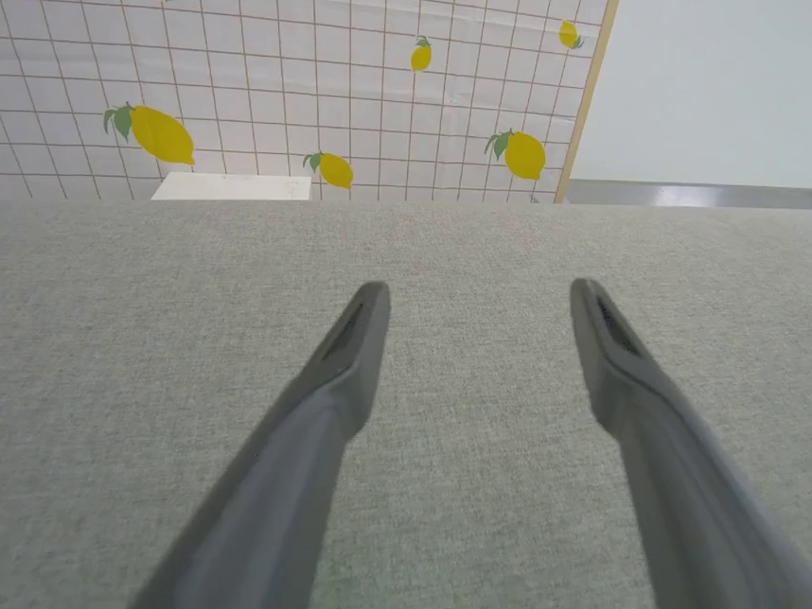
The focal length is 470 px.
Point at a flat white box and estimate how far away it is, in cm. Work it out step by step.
Location: (231, 186)
Edge pixels: (160, 186), (310, 187)
Size in the image = √((310 − 160)² + (187 − 186)²) = 150 px
True size ≈ 22.6 cm
Distance = focal length × true size ÷ size in the image = 470 × 22.6 ÷ 150 = 70.8 cm
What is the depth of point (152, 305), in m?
0.202
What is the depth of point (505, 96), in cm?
79.0
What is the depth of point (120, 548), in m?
0.121
